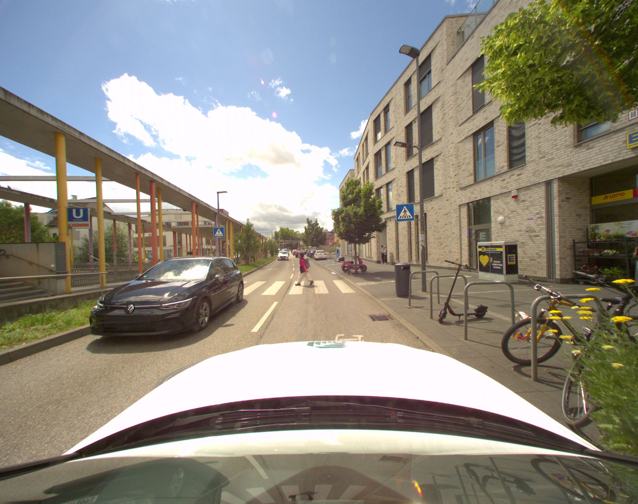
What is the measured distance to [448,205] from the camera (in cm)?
1405

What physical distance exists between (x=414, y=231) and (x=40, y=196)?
1135 inches

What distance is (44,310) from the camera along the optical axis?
5.44 meters

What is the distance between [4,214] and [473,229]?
41.4 m

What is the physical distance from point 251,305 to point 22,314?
15.3 feet

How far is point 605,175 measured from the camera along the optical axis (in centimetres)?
827

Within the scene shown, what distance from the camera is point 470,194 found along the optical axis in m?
12.3

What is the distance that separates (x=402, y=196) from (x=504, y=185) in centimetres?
870

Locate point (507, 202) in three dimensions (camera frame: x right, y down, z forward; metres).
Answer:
(7.91, -2.04, 10.25)

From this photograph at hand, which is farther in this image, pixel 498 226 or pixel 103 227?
pixel 103 227

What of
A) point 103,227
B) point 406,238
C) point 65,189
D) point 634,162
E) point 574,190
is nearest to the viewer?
point 634,162

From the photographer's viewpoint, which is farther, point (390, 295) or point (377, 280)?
point (377, 280)

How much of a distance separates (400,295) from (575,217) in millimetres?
6947

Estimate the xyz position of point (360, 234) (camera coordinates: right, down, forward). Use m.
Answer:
(2.42, -1.03, 15.47)

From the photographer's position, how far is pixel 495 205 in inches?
429

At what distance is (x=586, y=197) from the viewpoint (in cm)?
840

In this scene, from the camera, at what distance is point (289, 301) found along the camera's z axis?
7.39 metres

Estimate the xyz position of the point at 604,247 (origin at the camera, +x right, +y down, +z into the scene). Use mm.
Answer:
(9819, -104, 8349)

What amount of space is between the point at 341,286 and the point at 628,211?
33.9 ft

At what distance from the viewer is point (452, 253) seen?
45.7ft

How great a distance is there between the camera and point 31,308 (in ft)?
16.9

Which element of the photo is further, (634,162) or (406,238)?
(406,238)

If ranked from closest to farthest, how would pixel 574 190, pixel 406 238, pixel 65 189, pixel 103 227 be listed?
pixel 574 190 < pixel 65 189 < pixel 103 227 < pixel 406 238
